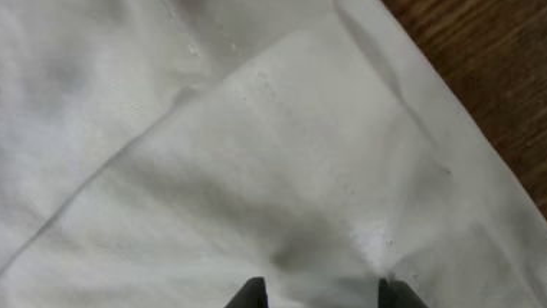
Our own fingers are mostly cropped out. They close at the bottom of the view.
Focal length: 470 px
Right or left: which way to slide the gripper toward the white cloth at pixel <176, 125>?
Left.
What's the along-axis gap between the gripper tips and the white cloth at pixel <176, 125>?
17 mm.
